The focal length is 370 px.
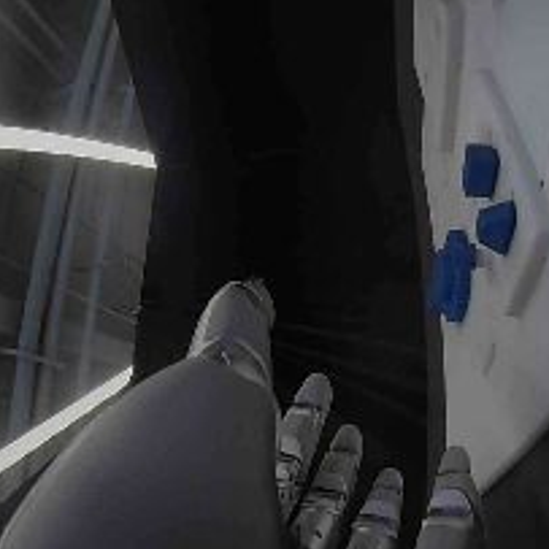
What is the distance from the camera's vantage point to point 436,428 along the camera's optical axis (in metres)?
0.331

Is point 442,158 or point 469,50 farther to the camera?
point 442,158

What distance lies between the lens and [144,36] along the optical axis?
4.739ft

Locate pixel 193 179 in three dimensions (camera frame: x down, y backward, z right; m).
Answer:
(-0.390, -1.796, -0.398)

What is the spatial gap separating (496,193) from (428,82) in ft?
0.560

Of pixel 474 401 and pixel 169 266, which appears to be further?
pixel 169 266

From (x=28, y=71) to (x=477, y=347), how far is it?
297.6 centimetres

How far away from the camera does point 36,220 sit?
207.2 cm

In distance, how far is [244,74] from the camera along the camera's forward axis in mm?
1449

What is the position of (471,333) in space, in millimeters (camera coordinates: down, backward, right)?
(28, -239, 139)

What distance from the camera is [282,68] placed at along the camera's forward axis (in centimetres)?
139.3

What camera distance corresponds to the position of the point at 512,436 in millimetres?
155

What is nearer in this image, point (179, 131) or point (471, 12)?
point (471, 12)

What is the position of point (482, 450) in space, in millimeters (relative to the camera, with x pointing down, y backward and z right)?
(77, -192, 128)

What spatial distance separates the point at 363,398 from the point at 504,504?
1.055m

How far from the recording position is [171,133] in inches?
67.49

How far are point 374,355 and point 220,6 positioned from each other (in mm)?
1182

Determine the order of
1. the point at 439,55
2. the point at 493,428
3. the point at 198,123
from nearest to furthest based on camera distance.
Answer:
the point at 493,428, the point at 439,55, the point at 198,123

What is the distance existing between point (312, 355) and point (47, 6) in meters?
2.824

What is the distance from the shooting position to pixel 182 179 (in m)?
1.824

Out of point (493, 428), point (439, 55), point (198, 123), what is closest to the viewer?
point (493, 428)

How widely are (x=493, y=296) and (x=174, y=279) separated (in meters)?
1.632

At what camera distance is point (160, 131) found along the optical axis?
5.638 ft
